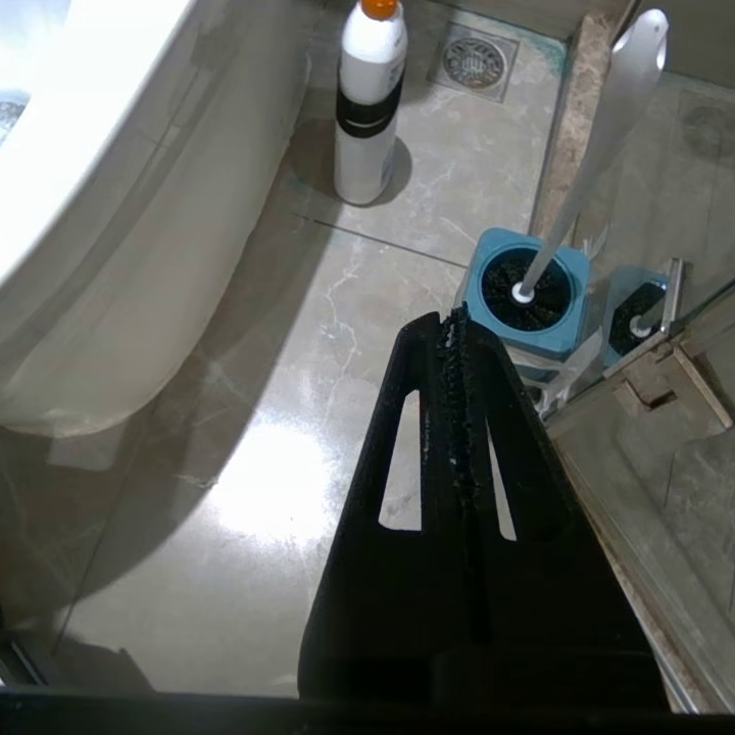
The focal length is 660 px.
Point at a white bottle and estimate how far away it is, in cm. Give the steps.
Position in the image: (370, 103)
Opposite edges: (335, 99), (399, 104)
Apparent size = √((399 − 335)² + (104 − 99)²) = 64 px
Real size ≈ 5.9 cm
Distance = focal length × real size ÷ apparent size = 660 × 5.9 ÷ 64 = 60.8 cm
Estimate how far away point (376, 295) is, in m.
0.74
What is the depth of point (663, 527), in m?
0.67
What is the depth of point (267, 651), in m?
0.62
